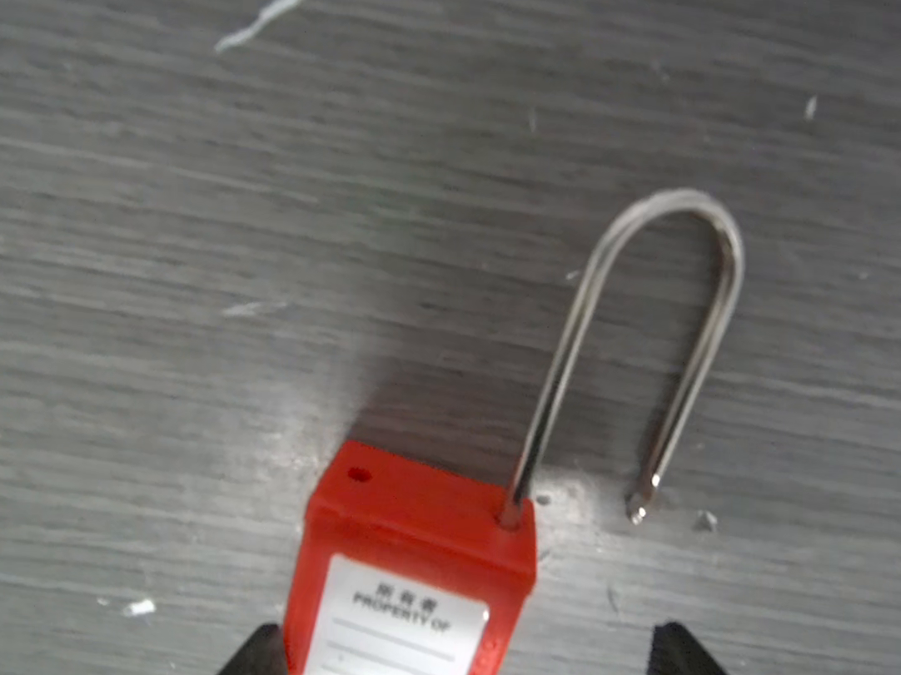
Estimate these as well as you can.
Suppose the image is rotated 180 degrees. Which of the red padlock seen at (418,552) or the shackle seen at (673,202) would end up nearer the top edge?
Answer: the red padlock
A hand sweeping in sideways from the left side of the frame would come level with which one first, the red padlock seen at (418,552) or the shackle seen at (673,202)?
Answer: the red padlock
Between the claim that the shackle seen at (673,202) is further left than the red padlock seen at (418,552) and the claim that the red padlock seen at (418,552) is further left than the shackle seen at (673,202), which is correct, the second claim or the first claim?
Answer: the second claim
